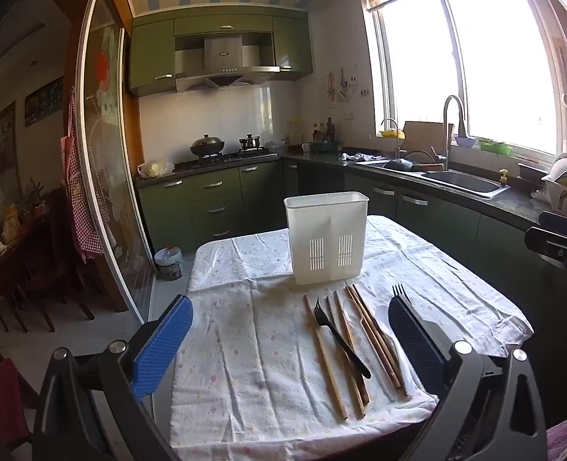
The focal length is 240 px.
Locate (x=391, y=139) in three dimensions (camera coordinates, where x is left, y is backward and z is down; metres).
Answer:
(-0.800, -1.536, -0.678)

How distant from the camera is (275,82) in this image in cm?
229.3

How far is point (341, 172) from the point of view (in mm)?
1306

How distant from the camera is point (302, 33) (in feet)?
5.934

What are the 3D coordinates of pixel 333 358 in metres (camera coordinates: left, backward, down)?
(-0.067, -0.284, 0.174)

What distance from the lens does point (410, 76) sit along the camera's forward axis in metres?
1.284

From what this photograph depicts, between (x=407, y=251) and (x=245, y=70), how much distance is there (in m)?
2.009

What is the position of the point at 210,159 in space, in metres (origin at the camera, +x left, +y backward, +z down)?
(0.681, -2.068, -0.657)

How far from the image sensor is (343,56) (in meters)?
1.648

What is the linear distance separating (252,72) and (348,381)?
2.245 m

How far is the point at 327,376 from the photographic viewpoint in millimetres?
256

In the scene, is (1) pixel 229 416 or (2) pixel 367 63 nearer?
(1) pixel 229 416

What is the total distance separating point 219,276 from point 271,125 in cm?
233.8

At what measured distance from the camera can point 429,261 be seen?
1.525 ft

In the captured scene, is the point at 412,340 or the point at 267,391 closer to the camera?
the point at 412,340

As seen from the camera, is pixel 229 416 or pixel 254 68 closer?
pixel 229 416

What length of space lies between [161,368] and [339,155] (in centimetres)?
183.9

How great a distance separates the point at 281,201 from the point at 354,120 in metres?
1.002

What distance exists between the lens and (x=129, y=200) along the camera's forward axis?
1.488m

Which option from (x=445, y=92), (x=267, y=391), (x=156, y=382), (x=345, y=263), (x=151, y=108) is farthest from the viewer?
(x=151, y=108)

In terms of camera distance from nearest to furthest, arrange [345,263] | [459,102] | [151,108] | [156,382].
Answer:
[156,382] → [345,263] → [459,102] → [151,108]

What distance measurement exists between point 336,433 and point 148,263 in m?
1.876

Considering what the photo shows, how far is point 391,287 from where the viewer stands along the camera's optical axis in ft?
1.326
